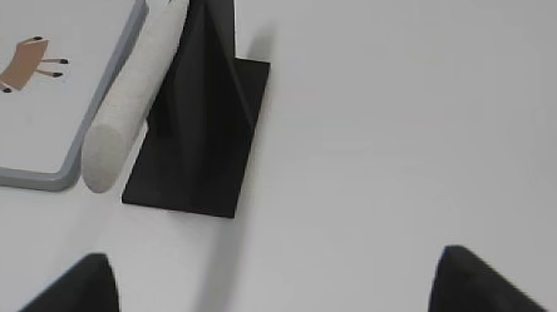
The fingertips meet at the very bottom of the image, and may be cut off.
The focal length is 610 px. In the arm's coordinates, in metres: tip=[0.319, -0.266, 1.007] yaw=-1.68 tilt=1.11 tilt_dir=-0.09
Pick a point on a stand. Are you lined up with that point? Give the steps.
Stand: at (200, 97)
Where the gripper would land if it went straight down: below the picture
Error right in the picture: about -0.050 m
Error up in the picture: about 0.229 m
Picture right, in the arm's axes = (cos(yaw), sin(yaw)) = (cos(-1.68), sin(-1.68)) = (-0.109, -0.994)
Picture up, in the arm's axes = (-sin(yaw), cos(yaw)) = (0.994, -0.109)
Move = error right * picture right + error up * picture up = -0.050 * (-0.109, -0.994) + 0.229 * (0.994, -0.109) = (0.233, 0.025) m
New position = tip + move = (0.319, -0.266) + (0.233, 0.025) = (0.552, -0.241) m
Distance to move = sqrt(0.233^2 + 0.025^2) = 0.234 m
Lined up (within 0.02 m)? 0.234 >= 0.02, so no
